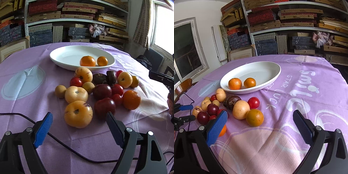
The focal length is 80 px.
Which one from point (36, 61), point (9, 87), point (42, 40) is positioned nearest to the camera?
point (9, 87)

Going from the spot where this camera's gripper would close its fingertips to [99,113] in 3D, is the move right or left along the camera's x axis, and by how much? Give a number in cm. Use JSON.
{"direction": "right", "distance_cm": 3.4}

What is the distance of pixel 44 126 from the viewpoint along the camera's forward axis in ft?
0.249

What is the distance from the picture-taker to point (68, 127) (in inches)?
5.01

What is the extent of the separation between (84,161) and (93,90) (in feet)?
0.456

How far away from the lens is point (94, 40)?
1.346 m

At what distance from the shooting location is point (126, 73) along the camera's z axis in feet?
0.696

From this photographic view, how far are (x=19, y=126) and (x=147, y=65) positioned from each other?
1.490m

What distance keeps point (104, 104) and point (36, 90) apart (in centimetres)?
16.5

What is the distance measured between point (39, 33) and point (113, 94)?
1437 mm

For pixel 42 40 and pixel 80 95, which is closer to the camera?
pixel 80 95

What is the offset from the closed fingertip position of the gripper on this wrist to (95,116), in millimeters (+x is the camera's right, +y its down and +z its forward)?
(29, 17, 23)

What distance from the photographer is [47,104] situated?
0.157 m

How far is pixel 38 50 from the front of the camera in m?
0.442

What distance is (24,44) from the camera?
87.1 cm

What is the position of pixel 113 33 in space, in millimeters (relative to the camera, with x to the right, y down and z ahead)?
(503, -1000, 1245)

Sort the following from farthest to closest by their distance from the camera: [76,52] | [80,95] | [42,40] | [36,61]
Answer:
1. [42,40]
2. [76,52]
3. [36,61]
4. [80,95]

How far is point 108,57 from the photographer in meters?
0.343

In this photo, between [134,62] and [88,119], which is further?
[134,62]

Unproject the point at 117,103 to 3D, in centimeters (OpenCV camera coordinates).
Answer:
(6.5, 3.4, 16.4)

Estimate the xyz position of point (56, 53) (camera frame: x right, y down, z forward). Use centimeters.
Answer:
(-13.0, -14.8, 32.1)

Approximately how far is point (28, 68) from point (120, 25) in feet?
5.742

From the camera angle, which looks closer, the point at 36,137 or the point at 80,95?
the point at 36,137

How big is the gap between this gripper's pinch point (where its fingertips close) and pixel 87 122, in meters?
0.022

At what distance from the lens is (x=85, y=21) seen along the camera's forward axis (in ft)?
3.501

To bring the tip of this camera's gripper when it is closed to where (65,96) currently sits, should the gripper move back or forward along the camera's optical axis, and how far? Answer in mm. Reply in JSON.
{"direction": "forward", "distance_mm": 21}

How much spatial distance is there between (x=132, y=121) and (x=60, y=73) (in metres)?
0.242
